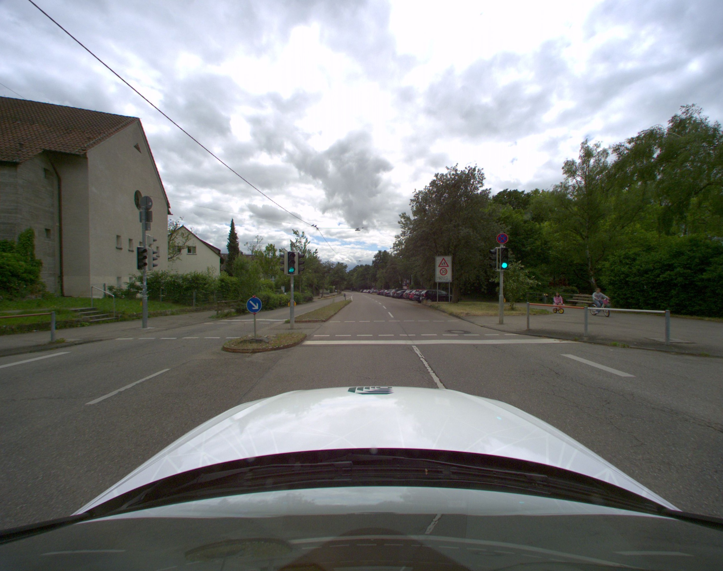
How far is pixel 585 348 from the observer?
675cm

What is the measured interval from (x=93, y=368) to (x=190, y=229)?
130 ft

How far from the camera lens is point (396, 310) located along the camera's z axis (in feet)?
59.5

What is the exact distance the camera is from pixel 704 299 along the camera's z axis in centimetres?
1217

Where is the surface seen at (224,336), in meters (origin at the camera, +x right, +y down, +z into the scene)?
(-4.76, 1.73, 9.06)

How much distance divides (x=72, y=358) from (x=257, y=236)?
1805 inches

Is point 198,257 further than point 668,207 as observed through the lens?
Yes

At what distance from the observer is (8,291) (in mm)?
11316

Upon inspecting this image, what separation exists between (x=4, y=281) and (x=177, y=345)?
34.5ft

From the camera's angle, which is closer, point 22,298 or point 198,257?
point 22,298

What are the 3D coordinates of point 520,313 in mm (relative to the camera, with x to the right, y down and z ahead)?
(7968, 1501, 13961)

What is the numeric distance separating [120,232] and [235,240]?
42.1 m

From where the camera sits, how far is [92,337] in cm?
859

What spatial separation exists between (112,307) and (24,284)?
131 inches

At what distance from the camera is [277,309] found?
2130 cm

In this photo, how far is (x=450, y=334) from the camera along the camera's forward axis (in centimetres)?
890

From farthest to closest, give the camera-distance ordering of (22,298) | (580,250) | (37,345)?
(580,250)
(22,298)
(37,345)

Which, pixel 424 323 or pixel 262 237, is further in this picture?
pixel 262 237

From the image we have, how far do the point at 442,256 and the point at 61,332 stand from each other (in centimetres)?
2051

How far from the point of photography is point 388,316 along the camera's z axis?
14769mm

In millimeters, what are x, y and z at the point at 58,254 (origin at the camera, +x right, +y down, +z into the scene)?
(-17580, -1652, 15451)

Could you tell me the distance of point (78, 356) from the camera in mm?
6472

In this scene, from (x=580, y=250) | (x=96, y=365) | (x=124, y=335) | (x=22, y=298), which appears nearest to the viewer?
(x=96, y=365)
